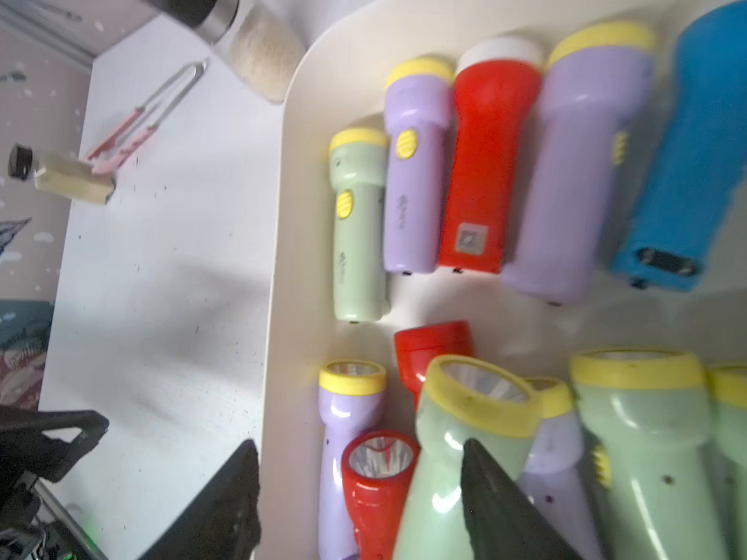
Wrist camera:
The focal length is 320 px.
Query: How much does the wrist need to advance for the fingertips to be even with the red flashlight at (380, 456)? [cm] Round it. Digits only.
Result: 6
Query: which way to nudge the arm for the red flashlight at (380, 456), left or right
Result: right
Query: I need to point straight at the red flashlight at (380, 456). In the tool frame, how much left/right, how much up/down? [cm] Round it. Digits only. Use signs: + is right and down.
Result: [1, 8]
